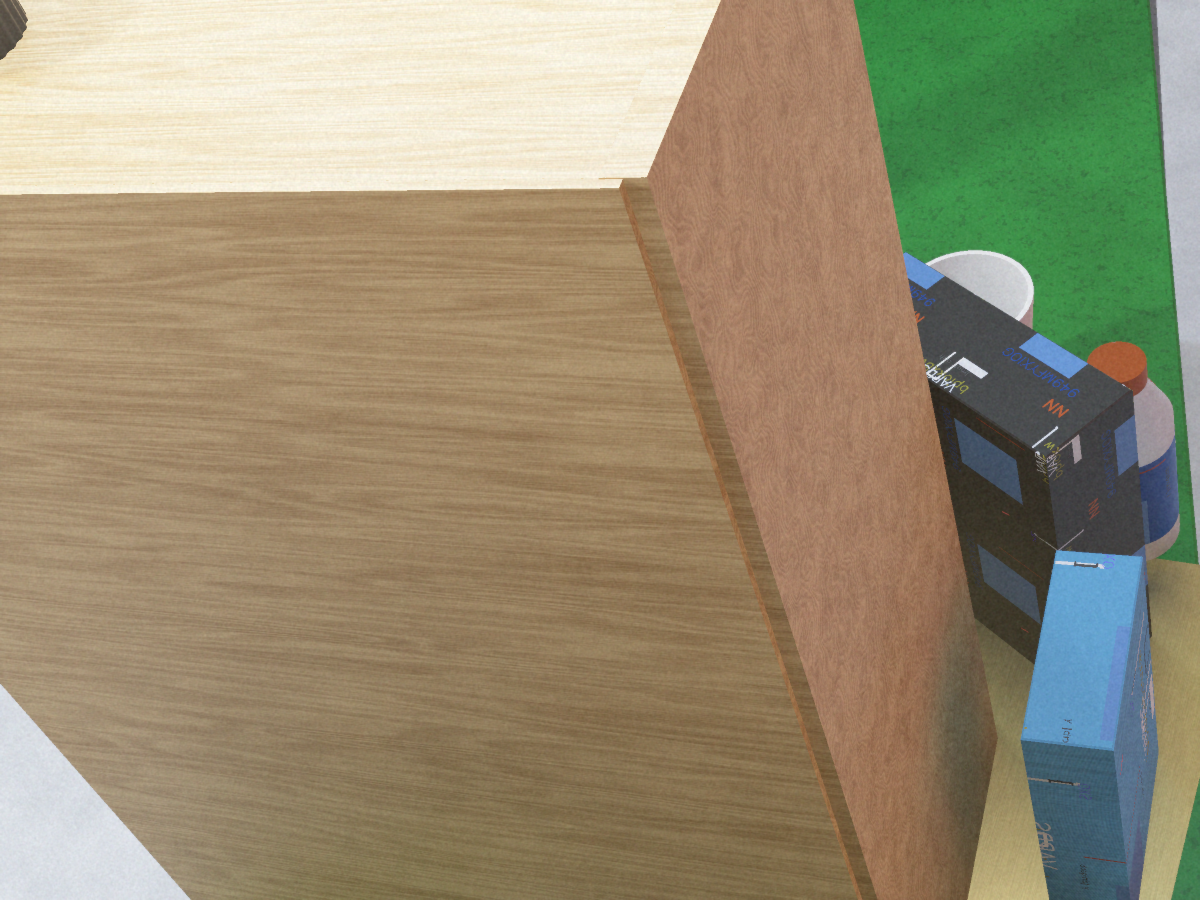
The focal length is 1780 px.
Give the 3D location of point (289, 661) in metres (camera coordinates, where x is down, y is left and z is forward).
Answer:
(0.084, 0.123, 0.706)

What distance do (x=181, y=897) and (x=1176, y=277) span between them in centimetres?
127.8

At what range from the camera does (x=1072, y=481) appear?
0.842 m

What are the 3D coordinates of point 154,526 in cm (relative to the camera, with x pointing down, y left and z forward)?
(2.8, 16.4, 65.5)

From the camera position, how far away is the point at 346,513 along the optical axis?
0.610m

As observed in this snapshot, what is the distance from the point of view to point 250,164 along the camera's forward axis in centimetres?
50.6

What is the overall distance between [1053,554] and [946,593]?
0.288ft

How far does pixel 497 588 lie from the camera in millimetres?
618

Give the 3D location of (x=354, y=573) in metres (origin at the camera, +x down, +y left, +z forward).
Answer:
(0.044, 0.088, 0.639)

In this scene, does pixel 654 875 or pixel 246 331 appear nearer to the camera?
pixel 246 331

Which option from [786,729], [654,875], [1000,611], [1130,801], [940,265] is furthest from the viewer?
[940,265]

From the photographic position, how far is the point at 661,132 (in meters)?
0.463

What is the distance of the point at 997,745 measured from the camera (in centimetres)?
95.2

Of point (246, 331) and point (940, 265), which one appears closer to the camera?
point (246, 331)

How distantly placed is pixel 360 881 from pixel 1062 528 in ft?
1.243

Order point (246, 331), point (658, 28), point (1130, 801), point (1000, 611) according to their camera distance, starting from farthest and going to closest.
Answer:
1. point (1000, 611)
2. point (1130, 801)
3. point (246, 331)
4. point (658, 28)

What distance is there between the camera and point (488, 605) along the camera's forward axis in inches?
24.72

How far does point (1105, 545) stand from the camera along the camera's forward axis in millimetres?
891

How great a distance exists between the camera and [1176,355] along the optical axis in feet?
3.613

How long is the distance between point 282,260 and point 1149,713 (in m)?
0.538

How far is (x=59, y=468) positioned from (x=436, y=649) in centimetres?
15.2

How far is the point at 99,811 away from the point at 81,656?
123.9 cm
